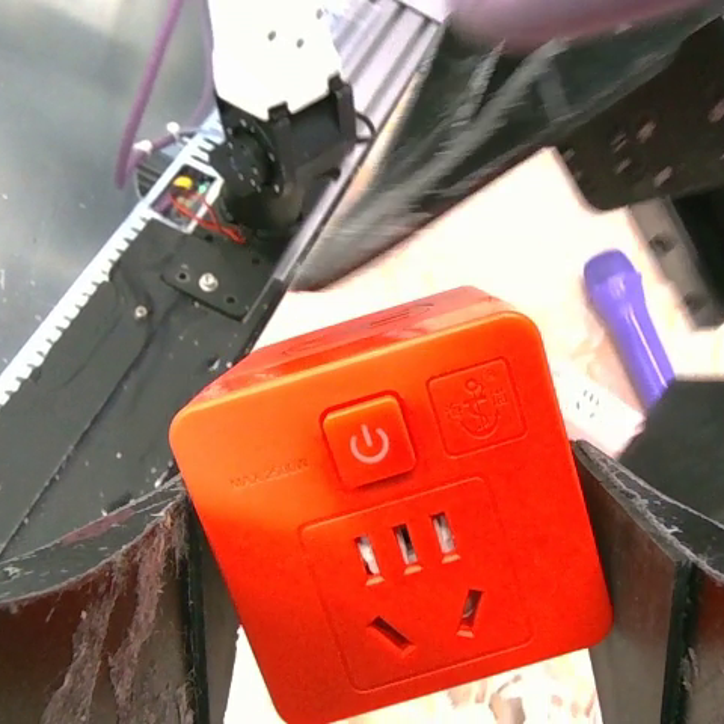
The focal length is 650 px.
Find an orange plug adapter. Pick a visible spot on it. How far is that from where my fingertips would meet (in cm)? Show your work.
Where the fingertips would meet: pixel (415, 456), depth ≈ 14.9 cm
Orange plug adapter: pixel (377, 466), depth ≈ 9.7 cm
Forward = object depth - fingertip depth = 9.7 - 14.9 = -5.2 cm
Right of the fingertips ≈ -0.4 cm
Down from the fingertips ≈ -0.6 cm
Straight-line distance = √(forward² + right² + down²) = √((-5.2)² + (-0.4)² + (-0.6)²) = 5.2 cm
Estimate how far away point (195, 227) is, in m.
0.515
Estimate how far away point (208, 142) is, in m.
0.553
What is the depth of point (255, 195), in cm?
48.0
